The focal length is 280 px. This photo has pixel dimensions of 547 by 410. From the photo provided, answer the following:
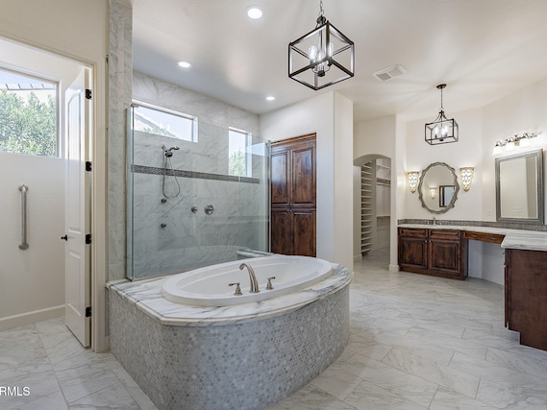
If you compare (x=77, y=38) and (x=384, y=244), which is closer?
(x=77, y=38)

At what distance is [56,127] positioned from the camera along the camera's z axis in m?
3.15

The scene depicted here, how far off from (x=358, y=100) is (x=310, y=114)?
0.84m

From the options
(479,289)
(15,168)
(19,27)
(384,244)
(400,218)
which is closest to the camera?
(19,27)

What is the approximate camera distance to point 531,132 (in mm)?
4035

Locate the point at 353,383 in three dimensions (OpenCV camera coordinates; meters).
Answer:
(0.55, 1.23, 1.92)

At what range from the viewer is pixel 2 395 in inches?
69.4

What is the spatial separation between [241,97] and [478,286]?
188 inches

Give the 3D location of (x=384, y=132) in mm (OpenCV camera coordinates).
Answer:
(2168, -1436, 5500)

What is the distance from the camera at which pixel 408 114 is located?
532 centimetres

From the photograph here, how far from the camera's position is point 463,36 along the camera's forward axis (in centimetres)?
290

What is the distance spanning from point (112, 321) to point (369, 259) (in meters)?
5.66

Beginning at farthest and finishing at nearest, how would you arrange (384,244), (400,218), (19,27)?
(384,244) > (400,218) > (19,27)

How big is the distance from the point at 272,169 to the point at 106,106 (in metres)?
3.09

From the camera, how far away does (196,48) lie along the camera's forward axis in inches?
123

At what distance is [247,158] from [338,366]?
2.71 meters

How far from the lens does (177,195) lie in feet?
10.4

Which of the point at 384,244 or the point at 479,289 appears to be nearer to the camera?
the point at 479,289

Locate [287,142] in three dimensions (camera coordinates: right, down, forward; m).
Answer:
(0.25, -1.09, 4.86)

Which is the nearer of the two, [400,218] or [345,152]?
[345,152]

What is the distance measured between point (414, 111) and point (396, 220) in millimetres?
2043

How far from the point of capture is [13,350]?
7.46 feet

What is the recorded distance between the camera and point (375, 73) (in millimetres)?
3704
